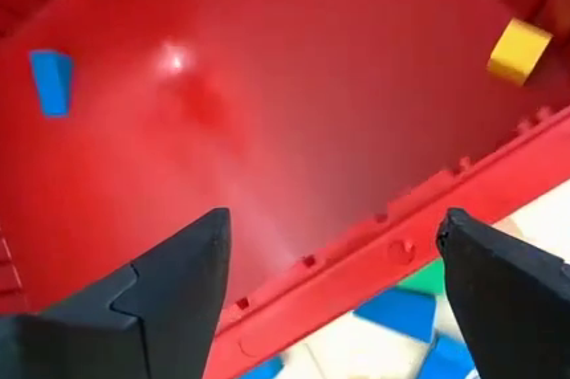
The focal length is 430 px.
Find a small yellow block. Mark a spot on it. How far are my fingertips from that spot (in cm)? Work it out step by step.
Where the fingertips would meet: pixel (345, 230), depth ≈ 10.9 cm
Small yellow block: pixel (518, 49), depth ≈ 30.8 cm
Ahead = object depth - fingertip depth = 30.8 - 10.9 = 19.9 cm
Right of the fingertips ≈ 14.4 cm
Down from the fingertips ≈ -9.5 cm
Distance = √(ahead² + right² + down²) = √(19.9² + 14.4² + (-9.5)²) = 26.3 cm
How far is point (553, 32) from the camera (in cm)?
30.8
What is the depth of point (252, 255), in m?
0.366
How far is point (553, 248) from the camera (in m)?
0.318
